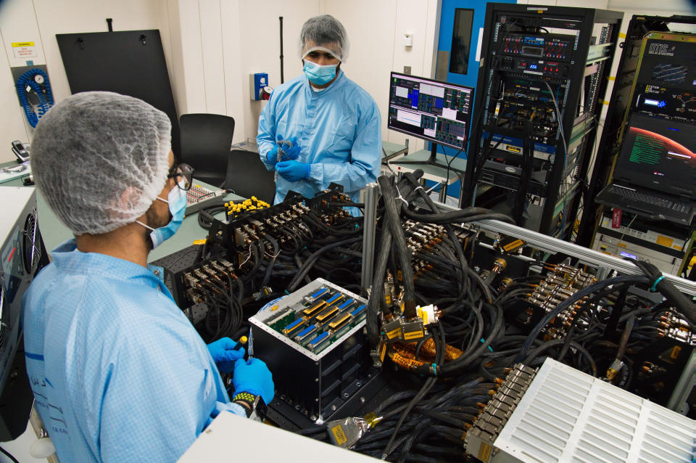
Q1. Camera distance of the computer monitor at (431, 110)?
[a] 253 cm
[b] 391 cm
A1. [a] 253 cm

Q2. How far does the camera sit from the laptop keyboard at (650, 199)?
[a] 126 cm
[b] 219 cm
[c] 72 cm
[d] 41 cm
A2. [b] 219 cm

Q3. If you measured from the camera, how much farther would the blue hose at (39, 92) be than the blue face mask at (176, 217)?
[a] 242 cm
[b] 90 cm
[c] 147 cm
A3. [c] 147 cm

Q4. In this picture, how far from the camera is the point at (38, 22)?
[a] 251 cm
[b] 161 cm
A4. [a] 251 cm

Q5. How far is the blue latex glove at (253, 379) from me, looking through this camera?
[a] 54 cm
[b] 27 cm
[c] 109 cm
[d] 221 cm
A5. [c] 109 cm

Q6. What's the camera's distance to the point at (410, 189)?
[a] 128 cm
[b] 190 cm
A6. [a] 128 cm

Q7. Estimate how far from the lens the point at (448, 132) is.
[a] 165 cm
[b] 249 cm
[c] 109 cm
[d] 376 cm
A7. [b] 249 cm

